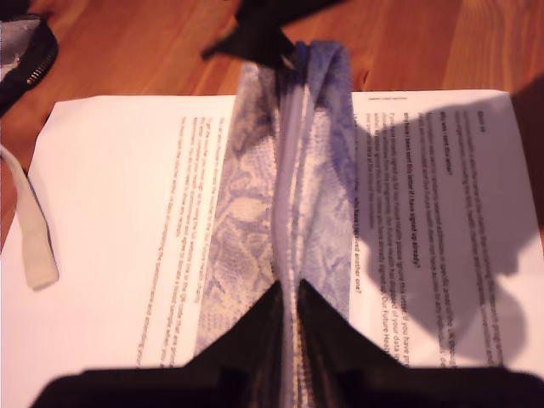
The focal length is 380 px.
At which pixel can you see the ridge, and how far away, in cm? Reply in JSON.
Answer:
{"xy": [289, 293], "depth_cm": 11.8}

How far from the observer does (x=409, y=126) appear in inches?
9.18

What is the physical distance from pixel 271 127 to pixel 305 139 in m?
0.019

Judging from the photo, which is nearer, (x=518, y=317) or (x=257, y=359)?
(x=257, y=359)

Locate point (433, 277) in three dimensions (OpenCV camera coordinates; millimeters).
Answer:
(79, 35, 196)

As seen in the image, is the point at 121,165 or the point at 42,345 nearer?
the point at 42,345

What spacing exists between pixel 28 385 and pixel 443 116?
0.898 ft

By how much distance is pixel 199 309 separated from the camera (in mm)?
203

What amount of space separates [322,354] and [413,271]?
127 mm

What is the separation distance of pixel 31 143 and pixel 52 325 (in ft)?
0.418

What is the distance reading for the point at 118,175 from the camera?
243 mm

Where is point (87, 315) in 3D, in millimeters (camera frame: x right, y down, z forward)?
(-103, 58, 209)

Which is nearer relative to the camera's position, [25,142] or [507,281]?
[507,281]

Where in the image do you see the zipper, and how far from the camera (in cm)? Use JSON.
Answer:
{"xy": [289, 205], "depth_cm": 13.0}

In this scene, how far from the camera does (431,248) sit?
0.202 meters

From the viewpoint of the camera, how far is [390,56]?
0.256 metres

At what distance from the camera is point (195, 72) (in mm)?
270

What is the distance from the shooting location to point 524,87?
9.26 inches

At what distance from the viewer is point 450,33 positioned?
10.17 inches
